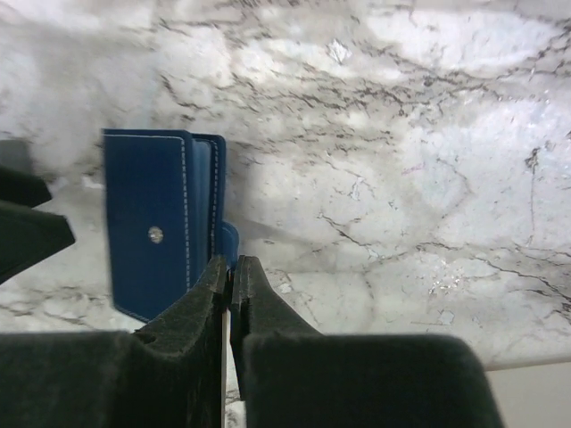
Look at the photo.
<question>The spot at pixel [335, 69] — depth?</question>
<answer>Its depth is about 7.3 in.</answer>
<question>Do you think the spot at pixel [398, 151] or the spot at pixel [168, 339] is closer to the camera?</question>
<answer>The spot at pixel [168, 339] sits closer.</answer>
<question>how far away is the spot at pixel [182, 57] from the camera in this shot</question>
<answer>Its depth is about 7.8 in.</answer>
<question>Work out how far the spot at pixel [386, 252] is from the camera's viewpoint.</question>
<answer>Estimated at 7.8 in.</answer>
<question>i need the depth for the spot at pixel [459, 57]</question>
<answer>About 6.9 in.</answer>
<question>At what distance from the camera does the spot at pixel [160, 21] appear?</question>
<answer>7.7 in from the camera.</answer>
<question>Give me the direct distance from the spot at pixel [182, 57] to the spot at pixel [168, 339].</question>
<answer>They're about 6.6 in apart.</answer>
